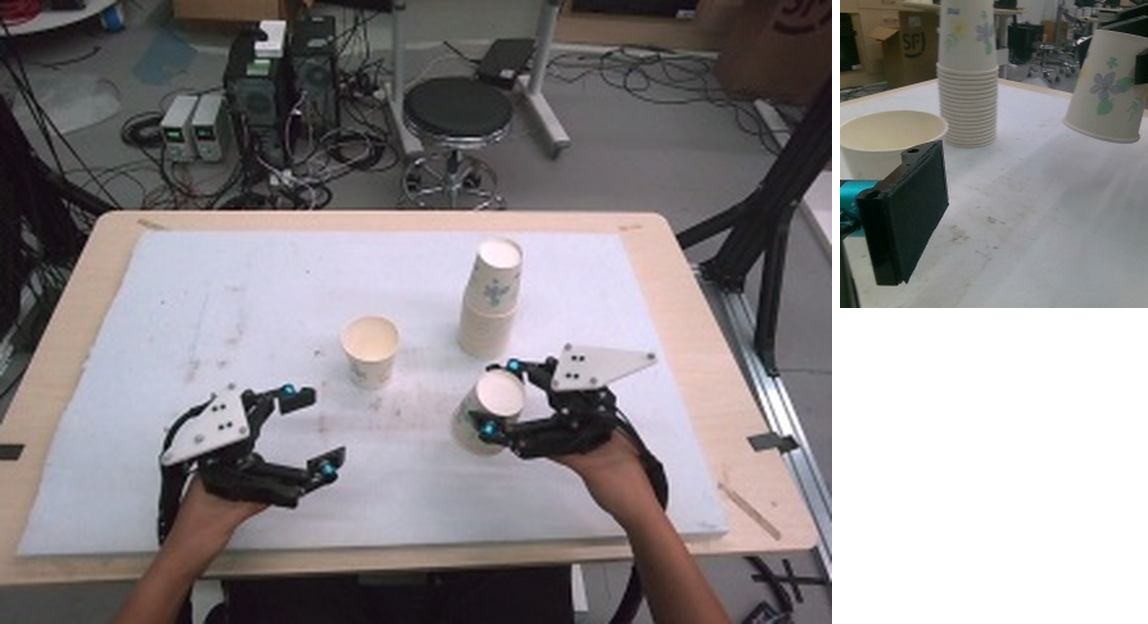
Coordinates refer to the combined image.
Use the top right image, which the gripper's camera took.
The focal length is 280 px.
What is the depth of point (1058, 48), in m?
3.721
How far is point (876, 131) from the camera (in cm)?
21.6
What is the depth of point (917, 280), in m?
0.182
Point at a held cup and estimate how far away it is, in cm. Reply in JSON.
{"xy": [1108, 86], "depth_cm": 21.5}
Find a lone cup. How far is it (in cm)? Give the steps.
Pixel: (888, 136)
Opposite edges: (846, 160), (931, 113)
Span in pixels = sqrt((931 - 846)^2 + (160 - 113)^2) = 97 px
Actual span ≈ 7.1 cm
Depth = focal length * actual span / span in pixels = 280 * 7.1 / 97 = 20.5 cm
